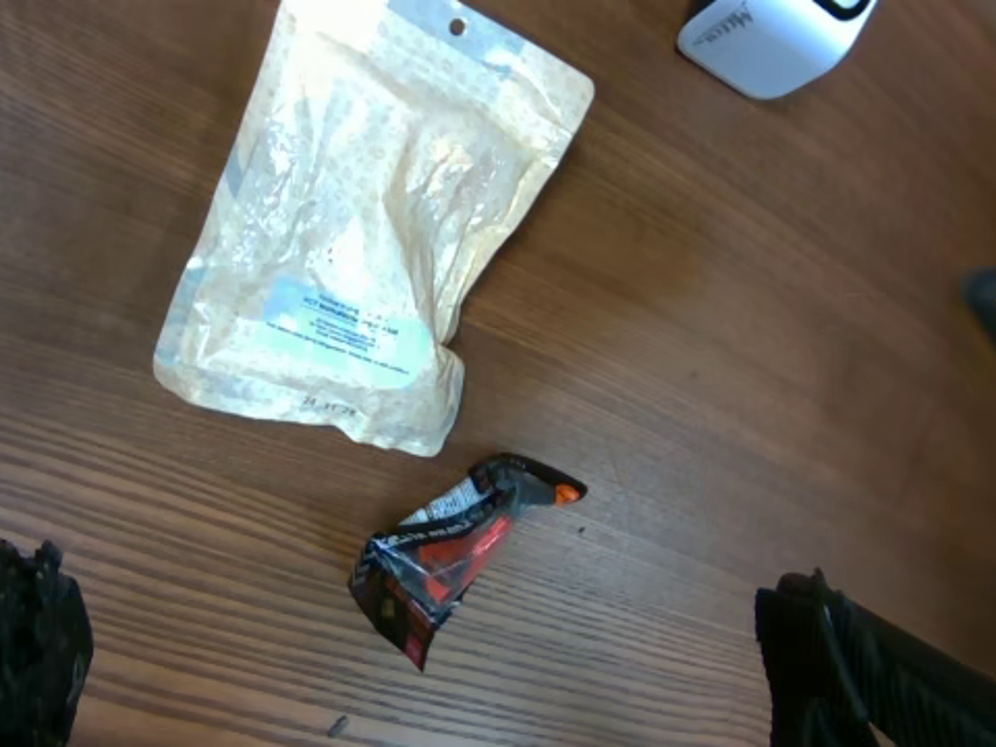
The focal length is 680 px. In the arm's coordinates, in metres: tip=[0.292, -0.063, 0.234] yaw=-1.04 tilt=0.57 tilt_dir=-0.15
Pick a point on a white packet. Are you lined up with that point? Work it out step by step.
White packet: at (413, 113)
Spot straight below the gripper: (237, 429)
Offset right in the image ≈ 0.078 m
Offset up in the image ≈ 0.153 m
Image right, in the arm's axes = (cos(yaw), sin(yaw)) = (cos(-1.04), sin(-1.04)) = (0.506, -0.862)
Image up, in the arm's axes = (-sin(yaw), cos(yaw)) = (0.862, 0.506)
Move = offset right × image right + offset up × image up = 0.078 × (0.506, -0.862) + 0.153 × (0.862, 0.506) = (0.171, 0.010) m
Goal = tip + move = (0.292, -0.063) + (0.171, 0.010) = (0.463, -0.053) m
Length of the move = √(0.171² + 0.010²) = 0.171 m
Lined up (within 0.02 m)? 0.171 ≥ 0.02, so no
